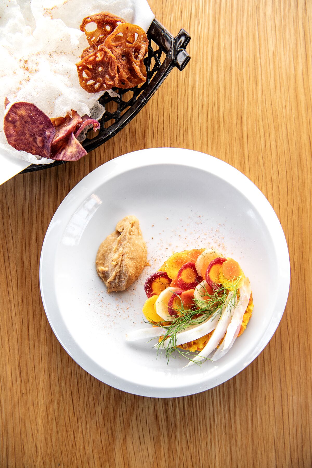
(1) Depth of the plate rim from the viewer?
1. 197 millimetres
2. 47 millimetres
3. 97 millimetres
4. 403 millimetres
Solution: 4. 403 millimetres
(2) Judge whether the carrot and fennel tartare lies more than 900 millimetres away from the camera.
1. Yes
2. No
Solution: 2. No
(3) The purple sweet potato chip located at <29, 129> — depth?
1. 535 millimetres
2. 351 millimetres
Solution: 2. 351 millimetres
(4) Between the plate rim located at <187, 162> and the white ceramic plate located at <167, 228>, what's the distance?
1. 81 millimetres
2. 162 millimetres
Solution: 1. 81 millimetres
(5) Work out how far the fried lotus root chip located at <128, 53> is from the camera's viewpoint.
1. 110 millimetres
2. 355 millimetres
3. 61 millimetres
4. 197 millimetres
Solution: 2. 355 millimetres
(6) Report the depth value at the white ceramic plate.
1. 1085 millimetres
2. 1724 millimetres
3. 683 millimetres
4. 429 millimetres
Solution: 4. 429 millimetres
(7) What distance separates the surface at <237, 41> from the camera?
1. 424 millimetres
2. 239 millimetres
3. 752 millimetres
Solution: 1. 424 millimetres
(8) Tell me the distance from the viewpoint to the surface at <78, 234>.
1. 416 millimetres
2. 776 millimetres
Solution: 1. 416 millimetres
